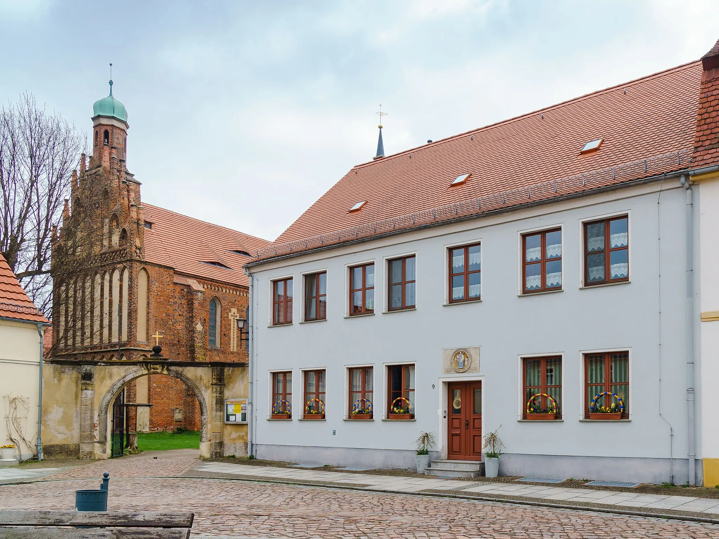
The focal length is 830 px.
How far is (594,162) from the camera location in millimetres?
20266

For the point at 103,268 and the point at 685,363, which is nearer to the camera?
the point at 685,363

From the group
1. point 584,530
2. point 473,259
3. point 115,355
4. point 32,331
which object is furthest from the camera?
point 115,355

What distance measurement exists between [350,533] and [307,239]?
1590 centimetres

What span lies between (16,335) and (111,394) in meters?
3.57

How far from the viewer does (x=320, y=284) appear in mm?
25984

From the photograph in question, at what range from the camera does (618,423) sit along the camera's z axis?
708 inches

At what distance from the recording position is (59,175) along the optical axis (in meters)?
34.5

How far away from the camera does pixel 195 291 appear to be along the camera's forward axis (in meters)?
46.2

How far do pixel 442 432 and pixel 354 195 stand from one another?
978 cm

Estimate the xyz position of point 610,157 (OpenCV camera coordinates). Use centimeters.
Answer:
(606, -272, 2014)

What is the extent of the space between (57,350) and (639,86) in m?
27.1

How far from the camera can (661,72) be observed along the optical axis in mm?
23281

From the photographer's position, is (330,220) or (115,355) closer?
(330,220)

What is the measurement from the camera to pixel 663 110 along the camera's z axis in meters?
21.0

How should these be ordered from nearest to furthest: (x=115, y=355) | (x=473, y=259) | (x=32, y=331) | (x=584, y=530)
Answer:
1. (x=584, y=530)
2. (x=473, y=259)
3. (x=32, y=331)
4. (x=115, y=355)

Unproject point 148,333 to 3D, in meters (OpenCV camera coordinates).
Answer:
(-11.00, 3.32, 43.47)

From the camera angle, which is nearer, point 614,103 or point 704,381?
point 704,381

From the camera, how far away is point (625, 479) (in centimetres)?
1767

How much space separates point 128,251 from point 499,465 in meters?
28.4

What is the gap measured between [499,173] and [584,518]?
12.0m

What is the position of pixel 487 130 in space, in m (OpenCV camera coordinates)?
(4.13, -4.51, 26.97)

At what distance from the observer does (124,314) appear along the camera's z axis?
140 ft
